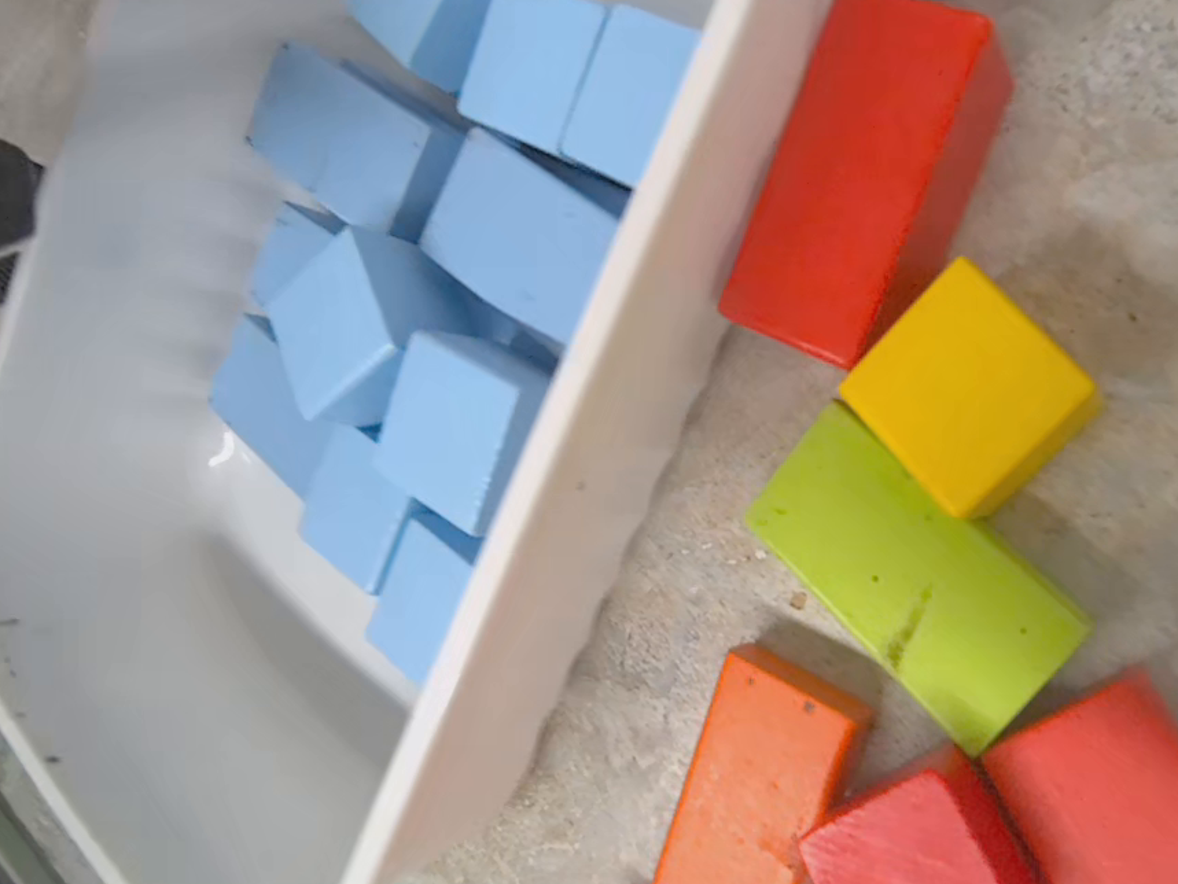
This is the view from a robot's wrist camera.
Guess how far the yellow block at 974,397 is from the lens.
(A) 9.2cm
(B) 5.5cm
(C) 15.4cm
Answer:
(C)
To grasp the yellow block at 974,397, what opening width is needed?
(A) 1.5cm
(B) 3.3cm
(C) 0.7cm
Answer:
(B)
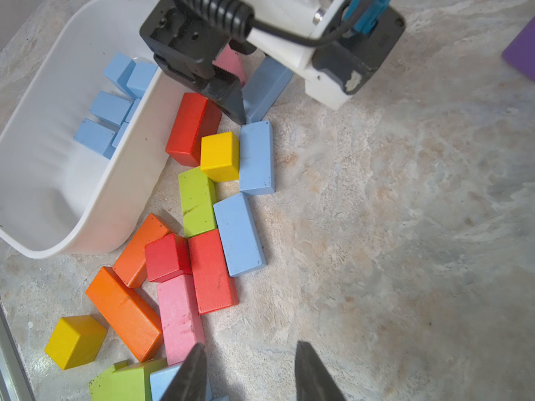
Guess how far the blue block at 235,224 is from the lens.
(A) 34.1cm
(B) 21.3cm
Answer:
(B)
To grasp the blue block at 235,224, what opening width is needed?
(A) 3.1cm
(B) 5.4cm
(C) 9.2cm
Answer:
(A)
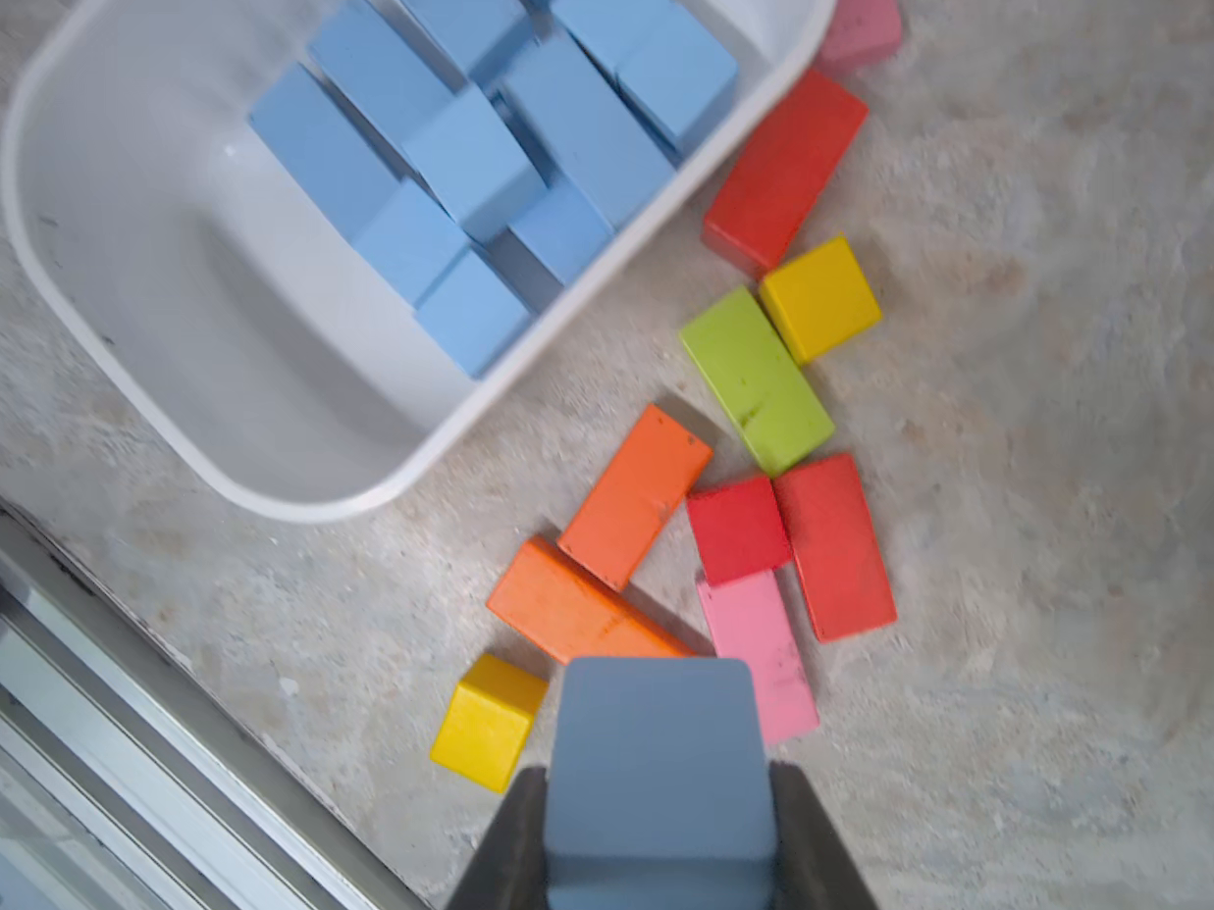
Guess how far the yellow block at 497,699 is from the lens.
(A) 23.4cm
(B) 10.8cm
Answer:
(A)
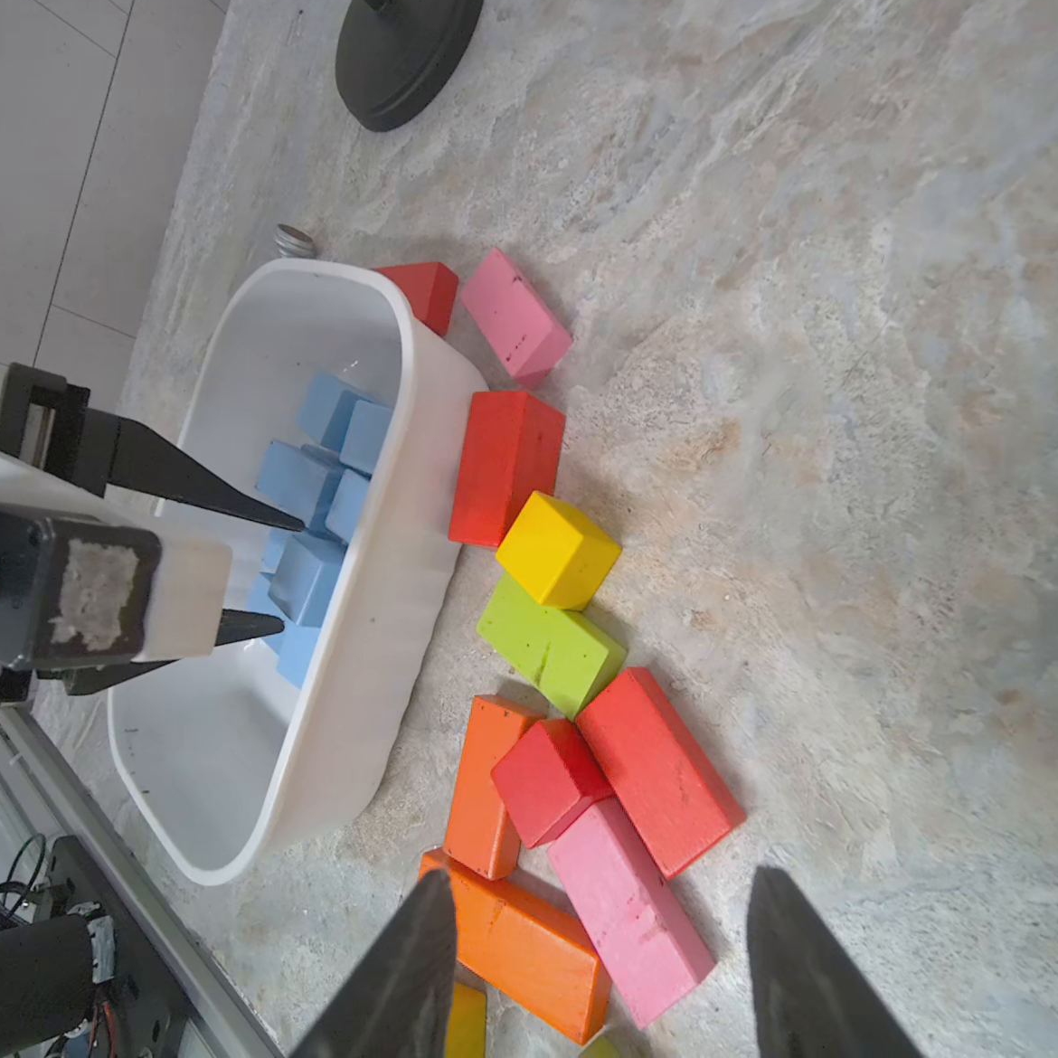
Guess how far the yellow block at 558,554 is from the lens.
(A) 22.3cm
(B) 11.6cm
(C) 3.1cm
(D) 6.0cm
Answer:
(A)
